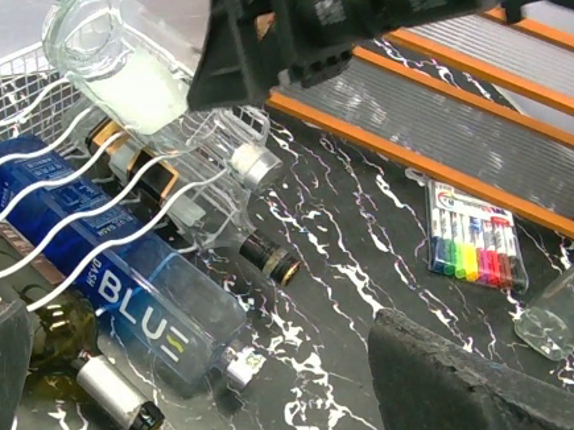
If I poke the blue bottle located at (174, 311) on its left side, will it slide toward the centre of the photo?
yes
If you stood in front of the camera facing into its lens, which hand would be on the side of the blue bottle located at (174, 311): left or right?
right
